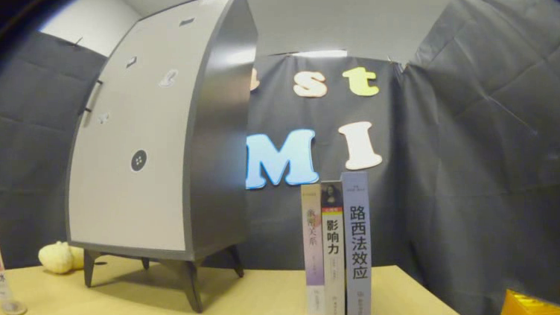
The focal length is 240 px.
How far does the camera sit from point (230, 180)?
Approximately 56.0 cm
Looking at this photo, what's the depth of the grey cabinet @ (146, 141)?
Approximately 44.0 cm
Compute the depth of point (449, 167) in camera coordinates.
Approximately 74.6 cm
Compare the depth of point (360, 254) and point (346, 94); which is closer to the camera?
Point (360, 254)
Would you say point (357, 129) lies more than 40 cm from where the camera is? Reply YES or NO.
YES
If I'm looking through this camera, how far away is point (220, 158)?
Approximately 52.2 cm
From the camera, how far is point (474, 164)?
Approximately 61.2 cm
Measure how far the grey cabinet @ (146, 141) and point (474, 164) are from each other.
Approximately 94.3 cm
